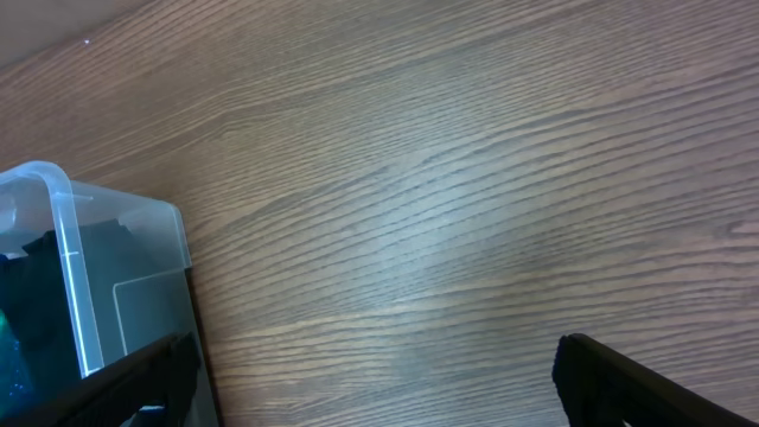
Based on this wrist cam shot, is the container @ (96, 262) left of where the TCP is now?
yes
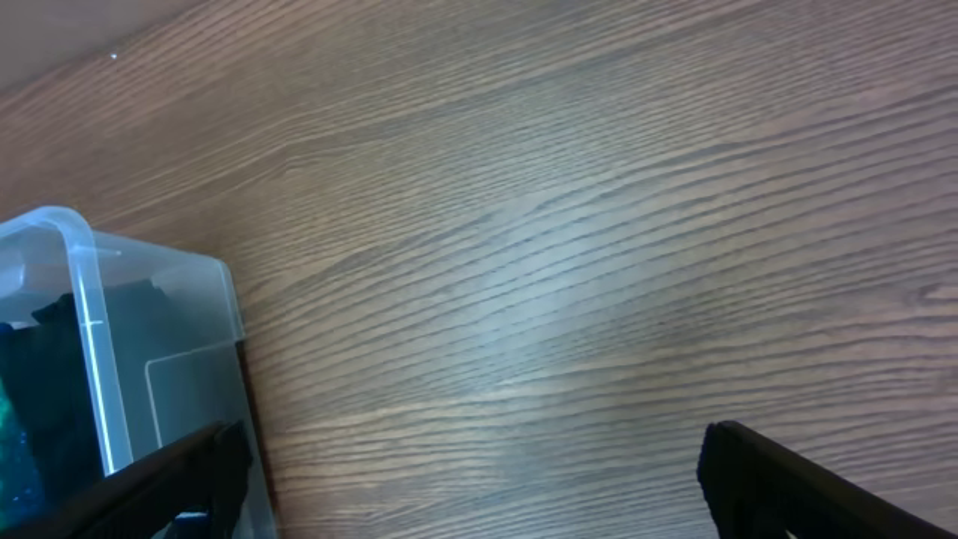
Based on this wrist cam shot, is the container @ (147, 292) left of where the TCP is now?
yes
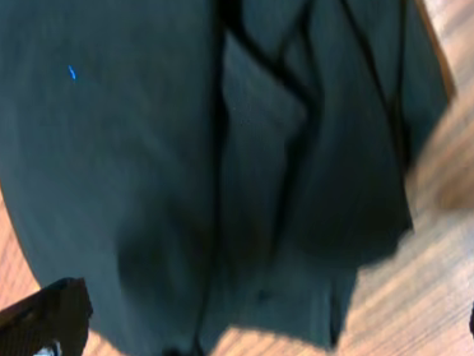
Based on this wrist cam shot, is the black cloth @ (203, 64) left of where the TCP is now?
yes
